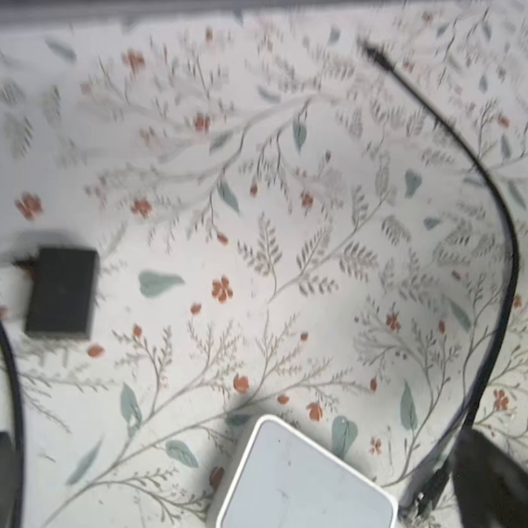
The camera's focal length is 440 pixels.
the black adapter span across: 36 millimeters
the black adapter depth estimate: 263 millimeters
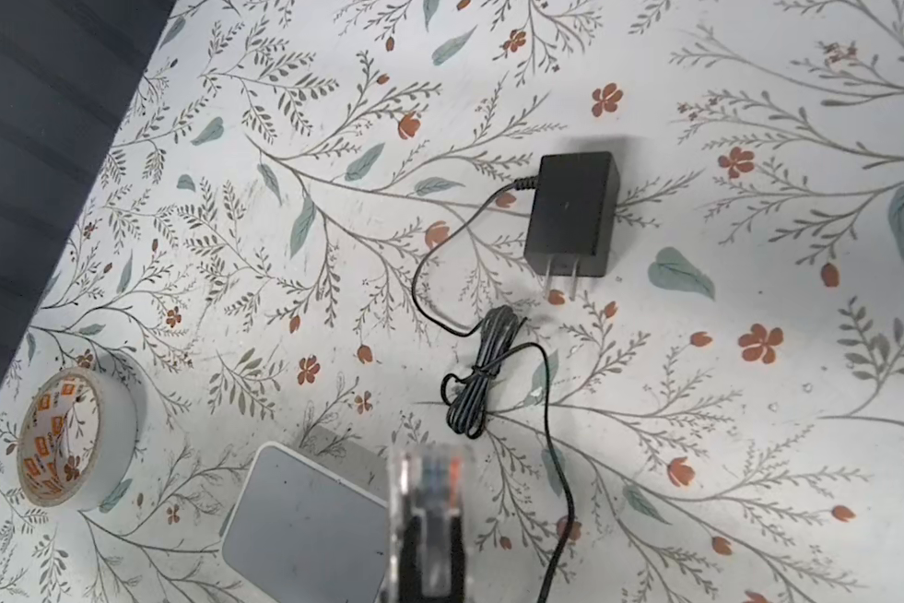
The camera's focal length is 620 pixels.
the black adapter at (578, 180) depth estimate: 289 millimeters
